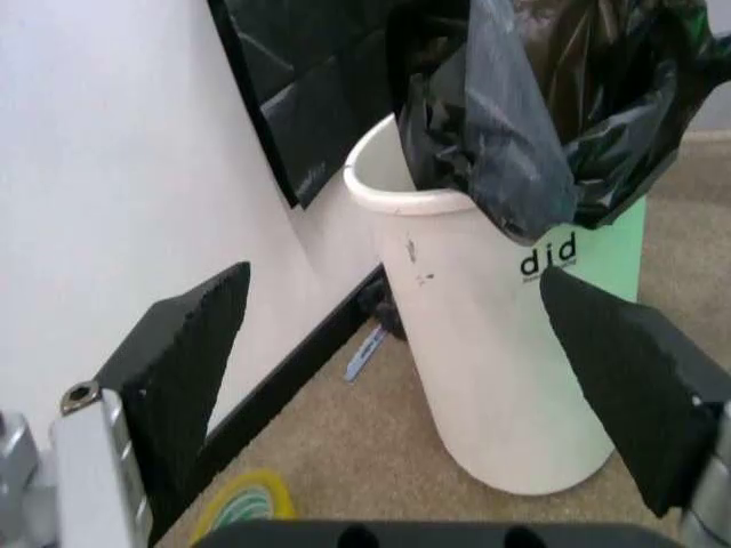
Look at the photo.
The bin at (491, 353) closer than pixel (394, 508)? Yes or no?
yes
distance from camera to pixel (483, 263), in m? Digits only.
0.259
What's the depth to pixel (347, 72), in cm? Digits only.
54.3
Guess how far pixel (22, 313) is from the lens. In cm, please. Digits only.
38.1
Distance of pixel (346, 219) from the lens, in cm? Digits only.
61.8
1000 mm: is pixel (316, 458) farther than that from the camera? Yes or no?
no
